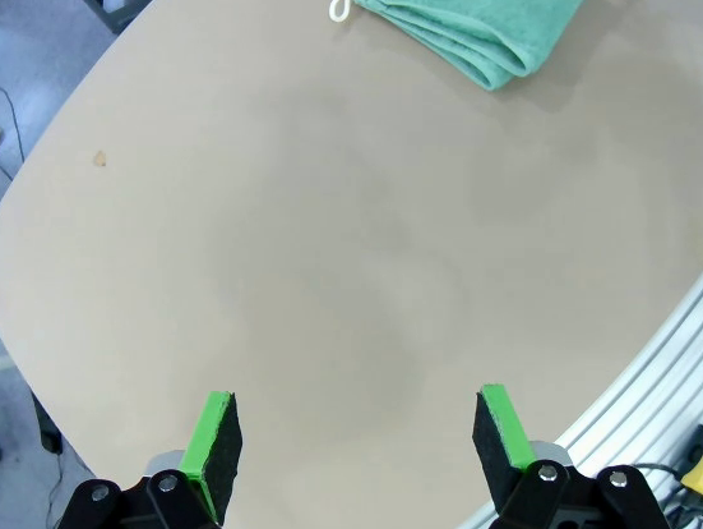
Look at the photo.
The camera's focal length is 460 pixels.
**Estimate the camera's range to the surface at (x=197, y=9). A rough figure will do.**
The surface at (x=197, y=9) lies at roughly 16 in from the camera.

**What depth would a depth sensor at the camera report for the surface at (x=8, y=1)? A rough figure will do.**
Looking through the camera, the surface at (x=8, y=1) is about 60 in away.

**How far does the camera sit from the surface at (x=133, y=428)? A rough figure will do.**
The surface at (x=133, y=428) has a depth from the camera of 16 in.

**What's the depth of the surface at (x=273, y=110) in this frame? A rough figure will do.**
The estimated depth of the surface at (x=273, y=110) from the camera is 15 in.

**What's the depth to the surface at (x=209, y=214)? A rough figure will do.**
The surface at (x=209, y=214) lies at roughly 16 in from the camera.

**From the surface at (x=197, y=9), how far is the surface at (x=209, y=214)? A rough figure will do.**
The surface at (x=209, y=214) lies at a distance from the surface at (x=197, y=9) of about 9 in.

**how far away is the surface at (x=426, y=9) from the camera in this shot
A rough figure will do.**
Seen from the camera, the surface at (x=426, y=9) lies at a depth of 14 in.

